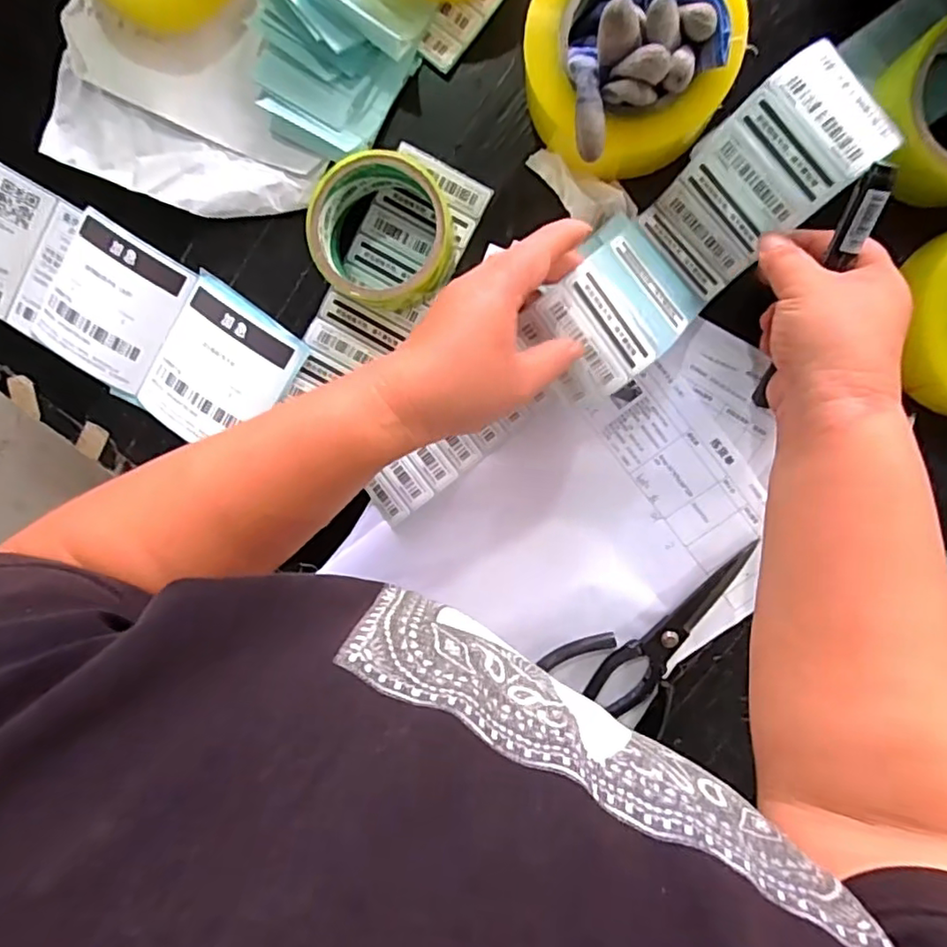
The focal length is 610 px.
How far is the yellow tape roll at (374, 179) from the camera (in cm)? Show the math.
Endpoints: (380, 149), (380, 311)
True span ≈ 10.7 cm
Span in pixels = 311 − 149 = 162 px
Depth = focal length × true span ÷ span in pixels = 610 × 10.7 ÷ 162 = 40.3 cm
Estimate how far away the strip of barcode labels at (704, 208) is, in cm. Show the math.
Endpoints: (529, 339), (844, 60)
True span ≈ 25.3 cm
Span in pixels = √((844 − 529)² + (339 − 60)²) = 421 px
Depth = focal length × true span ÷ span in pixels = 610 × 25.3 ÷ 421 = 36.7 cm
